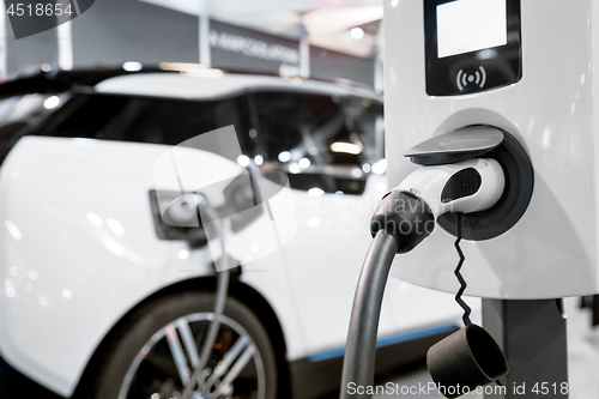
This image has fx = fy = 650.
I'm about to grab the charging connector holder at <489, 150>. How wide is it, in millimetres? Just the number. 133
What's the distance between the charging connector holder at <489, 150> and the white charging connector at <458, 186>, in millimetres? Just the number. 54
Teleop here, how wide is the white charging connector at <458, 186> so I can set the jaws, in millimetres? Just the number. 56
